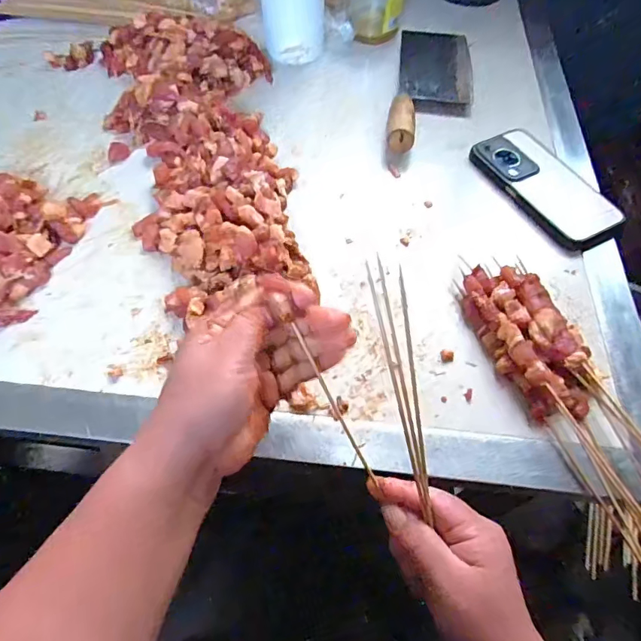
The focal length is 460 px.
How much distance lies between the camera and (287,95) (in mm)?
594

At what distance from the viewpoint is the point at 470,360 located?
15.44 inches

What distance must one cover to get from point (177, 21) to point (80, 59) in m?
0.14

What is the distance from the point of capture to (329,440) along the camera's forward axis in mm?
356

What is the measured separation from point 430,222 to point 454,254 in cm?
5.1

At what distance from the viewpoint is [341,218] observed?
47.7 cm

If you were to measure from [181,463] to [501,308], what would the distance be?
0.29 m

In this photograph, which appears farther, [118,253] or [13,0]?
[13,0]

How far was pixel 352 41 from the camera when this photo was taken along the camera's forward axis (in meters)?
0.65

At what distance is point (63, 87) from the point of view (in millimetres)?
591

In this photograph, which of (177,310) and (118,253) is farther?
(118,253)

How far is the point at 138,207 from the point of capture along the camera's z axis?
1.571ft

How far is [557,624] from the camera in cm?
72.0

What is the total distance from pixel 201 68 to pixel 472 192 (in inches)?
14.07

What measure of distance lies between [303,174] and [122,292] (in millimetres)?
229

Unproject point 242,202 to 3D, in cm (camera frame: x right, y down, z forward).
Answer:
(-7.6, -11.5, 44.3)

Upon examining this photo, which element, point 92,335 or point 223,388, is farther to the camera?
point 92,335

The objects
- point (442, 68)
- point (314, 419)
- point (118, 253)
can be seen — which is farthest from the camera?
point (442, 68)

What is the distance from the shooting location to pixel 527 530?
781mm

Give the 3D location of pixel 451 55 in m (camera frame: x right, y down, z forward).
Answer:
(0.179, -0.364, 0.626)

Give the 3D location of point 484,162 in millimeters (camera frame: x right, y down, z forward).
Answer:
(186, -178, 515)

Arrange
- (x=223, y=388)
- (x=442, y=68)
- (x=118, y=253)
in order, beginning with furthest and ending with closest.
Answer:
(x=442, y=68) > (x=118, y=253) > (x=223, y=388)

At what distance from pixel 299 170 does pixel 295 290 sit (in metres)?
0.26
